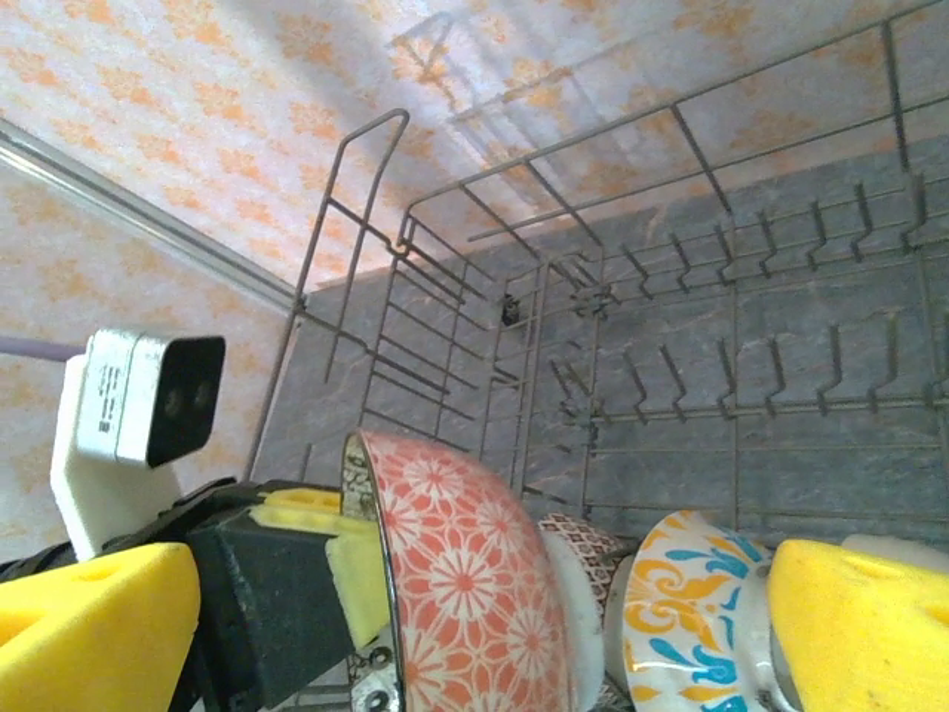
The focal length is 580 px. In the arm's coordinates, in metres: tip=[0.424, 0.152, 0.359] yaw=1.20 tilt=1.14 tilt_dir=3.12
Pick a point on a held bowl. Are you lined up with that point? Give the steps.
Held bowl: at (475, 579)
Spot straight below the gripper: (854, 673)
Offset right in the picture ≈ -0.045 m
Offset up in the picture ≈ 0.013 m
Picture right, in the arm's axes = (cos(yaw), sin(yaw)) = (cos(1.20), sin(1.20)) = (0.362, 0.932)
Picture up, in the arm's axes = (-sin(yaw), cos(yaw)) = (-0.932, 0.362)
Move = offset right × picture right + offset up × picture up = -0.045 × (0.362, 0.932) + 0.013 × (-0.932, 0.362) = (-0.028, -0.037) m
Target = tip + move = (0.424, 0.152) + (-0.028, -0.037) = (0.396, 0.115) m
Length of the move = √((-0.028)² + (-0.037)²) = 0.046 m
Lined up (within 0.02 m)? 0.046 ≥ 0.02, so no
